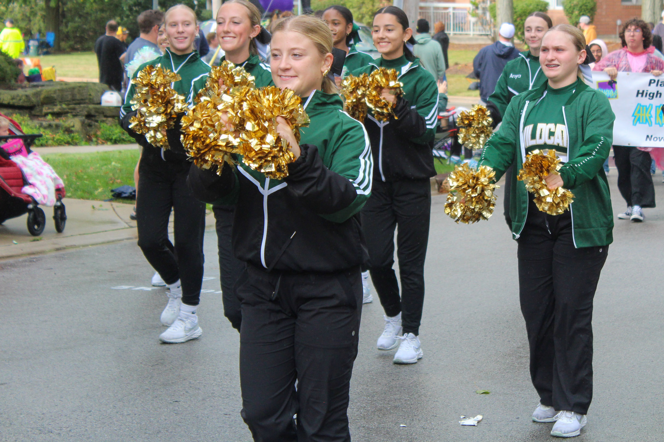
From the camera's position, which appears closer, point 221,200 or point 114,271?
point 221,200

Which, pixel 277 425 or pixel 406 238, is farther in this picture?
pixel 406 238

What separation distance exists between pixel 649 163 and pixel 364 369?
20.4ft

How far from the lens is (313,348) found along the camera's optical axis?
119 inches

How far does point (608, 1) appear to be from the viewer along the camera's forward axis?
123 ft

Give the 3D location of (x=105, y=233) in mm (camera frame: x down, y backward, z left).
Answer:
(143, -9031, 2502)

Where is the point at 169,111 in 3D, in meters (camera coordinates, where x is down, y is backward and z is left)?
(-0.61, -4.54, 0.90)

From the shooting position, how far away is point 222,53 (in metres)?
7.48

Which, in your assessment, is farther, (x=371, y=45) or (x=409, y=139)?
(x=371, y=45)

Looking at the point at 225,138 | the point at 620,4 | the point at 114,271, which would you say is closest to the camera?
the point at 225,138

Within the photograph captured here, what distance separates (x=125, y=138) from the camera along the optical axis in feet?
49.5

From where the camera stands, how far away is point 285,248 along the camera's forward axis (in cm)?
303

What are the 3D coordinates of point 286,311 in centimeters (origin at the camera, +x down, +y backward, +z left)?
(35, -311, 17)

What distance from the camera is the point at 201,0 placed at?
136ft

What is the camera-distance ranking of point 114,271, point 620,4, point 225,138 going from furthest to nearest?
1. point 620,4
2. point 114,271
3. point 225,138

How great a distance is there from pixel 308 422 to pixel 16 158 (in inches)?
267

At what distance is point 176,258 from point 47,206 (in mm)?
3868

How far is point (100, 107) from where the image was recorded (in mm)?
15562

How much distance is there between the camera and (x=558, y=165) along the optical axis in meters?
3.62

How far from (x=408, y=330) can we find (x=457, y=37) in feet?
117

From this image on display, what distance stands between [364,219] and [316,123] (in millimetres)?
2113

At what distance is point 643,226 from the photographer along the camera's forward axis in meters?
9.39

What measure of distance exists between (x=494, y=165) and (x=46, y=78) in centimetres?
2100
